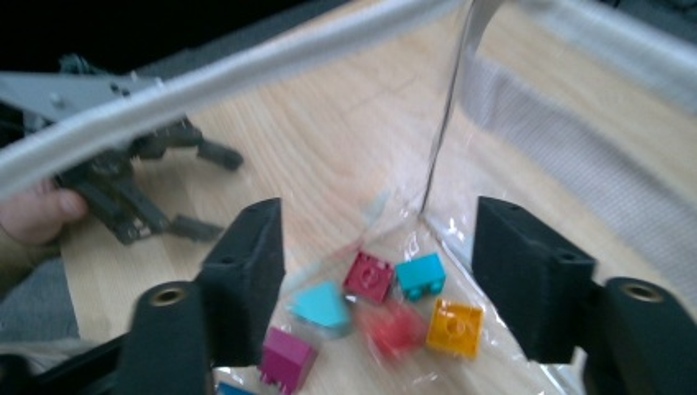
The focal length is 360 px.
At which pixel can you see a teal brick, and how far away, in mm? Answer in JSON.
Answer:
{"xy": [420, 274], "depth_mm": 246}

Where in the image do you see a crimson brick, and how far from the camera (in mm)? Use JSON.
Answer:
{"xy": [370, 277], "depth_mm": 270}

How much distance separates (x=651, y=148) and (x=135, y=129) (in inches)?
15.69

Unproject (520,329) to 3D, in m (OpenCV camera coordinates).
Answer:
(0.039, 0.030, 0.079)

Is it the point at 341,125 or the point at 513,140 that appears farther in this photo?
the point at 341,125

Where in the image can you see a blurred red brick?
(392, 329)

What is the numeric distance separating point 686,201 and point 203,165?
34.6 centimetres

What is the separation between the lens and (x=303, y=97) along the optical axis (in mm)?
383

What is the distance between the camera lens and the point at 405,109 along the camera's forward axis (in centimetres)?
36.4

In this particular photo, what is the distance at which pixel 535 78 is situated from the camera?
37.1cm

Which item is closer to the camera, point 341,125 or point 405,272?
point 405,272

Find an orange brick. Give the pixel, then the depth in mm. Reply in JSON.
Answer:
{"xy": [456, 326], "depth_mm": 237}

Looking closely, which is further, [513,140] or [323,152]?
[323,152]

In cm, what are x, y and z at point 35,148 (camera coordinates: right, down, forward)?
(-8.7, -1.4, 9.9)

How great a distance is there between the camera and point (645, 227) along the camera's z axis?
134mm

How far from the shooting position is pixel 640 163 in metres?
0.13

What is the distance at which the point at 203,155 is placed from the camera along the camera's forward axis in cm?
31.9

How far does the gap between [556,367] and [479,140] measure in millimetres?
196

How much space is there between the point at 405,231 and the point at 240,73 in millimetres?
219

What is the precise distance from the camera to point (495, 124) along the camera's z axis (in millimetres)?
154

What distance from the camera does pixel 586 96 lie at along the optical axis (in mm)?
354
